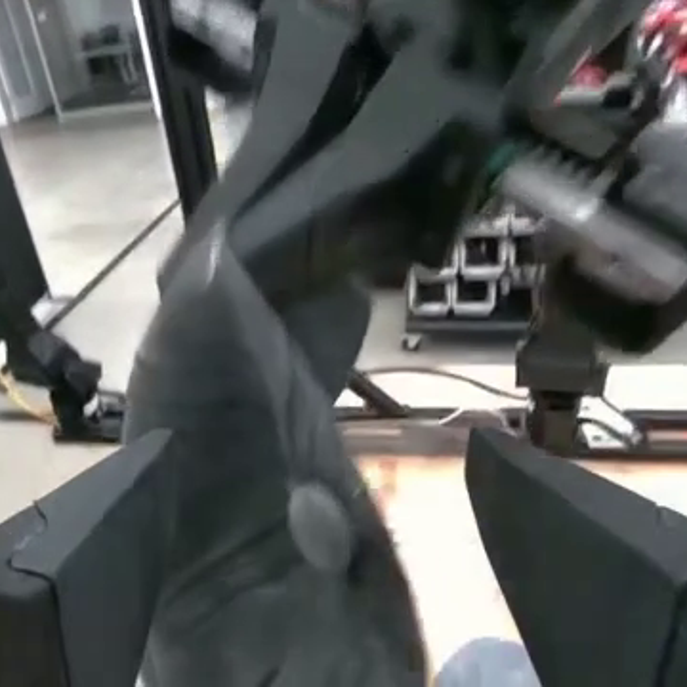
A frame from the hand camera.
The hanging hat at (256, 382) is located 2.4 centimeters from the end effector's fingertips.
